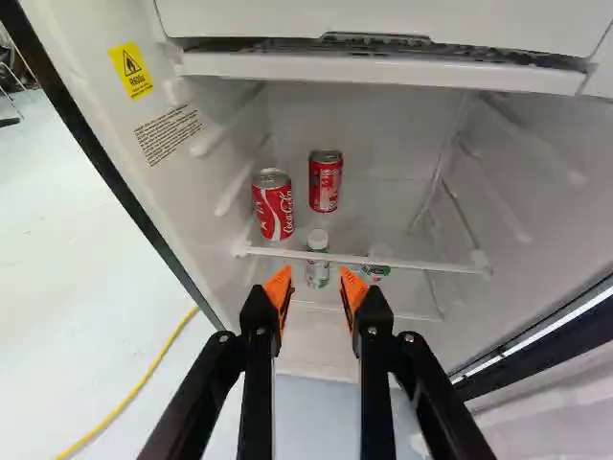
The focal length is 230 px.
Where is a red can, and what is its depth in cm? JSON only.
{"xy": [271, 186], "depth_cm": 31.7}
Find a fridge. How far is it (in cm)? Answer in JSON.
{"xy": [465, 110], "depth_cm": 42.1}
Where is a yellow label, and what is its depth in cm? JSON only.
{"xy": [126, 57], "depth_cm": 16.1}
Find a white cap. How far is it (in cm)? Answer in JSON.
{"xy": [318, 237], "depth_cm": 42.3}
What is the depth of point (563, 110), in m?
0.24
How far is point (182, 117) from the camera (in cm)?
22.3
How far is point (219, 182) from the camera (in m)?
0.31
